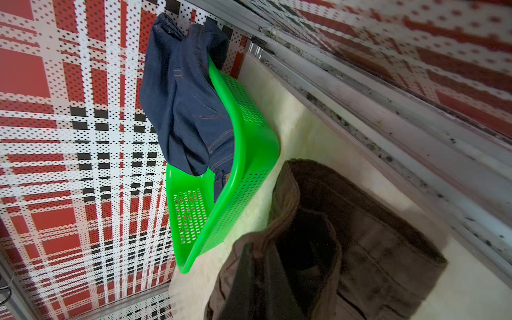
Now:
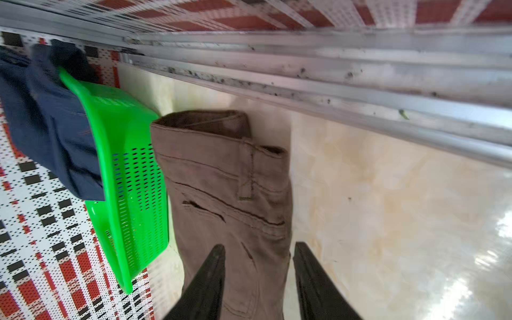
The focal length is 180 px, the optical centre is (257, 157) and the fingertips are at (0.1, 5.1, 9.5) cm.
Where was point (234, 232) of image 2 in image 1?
out of view
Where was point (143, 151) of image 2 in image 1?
[257, 175]
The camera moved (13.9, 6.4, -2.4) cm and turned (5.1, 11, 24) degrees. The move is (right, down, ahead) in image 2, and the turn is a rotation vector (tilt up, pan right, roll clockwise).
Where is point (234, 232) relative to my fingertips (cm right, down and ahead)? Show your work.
Match in image 1: out of view, so can't triangulate
Depth ≈ 18.5 cm
Right of the camera ≈ -2.4 cm
Down from the camera ≈ 7.2 cm
From the fingertips = (right, down, depth) - fingertips = (-2.4, 7.2, 18.5) - (0.1, 5.1, 9.5) = (-2.5, 2.1, 9.0) cm
Would closing now pinch that exact spot? no
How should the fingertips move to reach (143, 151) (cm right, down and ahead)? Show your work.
Match in image 1: (257, 175)
Lens distortion: small
With the camera's turn undone = (257, 175) rotated by (-5.1, -11, -24) degrees = (234, 197)
Shift in x = 234 - 143 = 91 px
Pixels from centre = 234 - 257 = -23 px
Depth = (focal length × move right - pixels from centre × move ahead) / shift = (180 × 13.9 - (-23) × (-2.4)) / 91 = (2502 - 55.2) / 91 = 2446.8 / 91 = 26.9 cm
Right of the camera = (x - centre x) × depth / focal length = (143 - 257) × 26.9 / 180 = -17.0 cm
Down from the camera = (y - centre y) × depth / focal length = (151 - 157) × 26.9 / 180 = -0.9 cm
From the fingertips = (right, down, depth) - fingertips = (-17.0, -0.9, 26.9) - (0.1, 5.1, 9.5) = (-17.1, -6.0, 17.4) cm
Would closing now pinch that exact spot? no
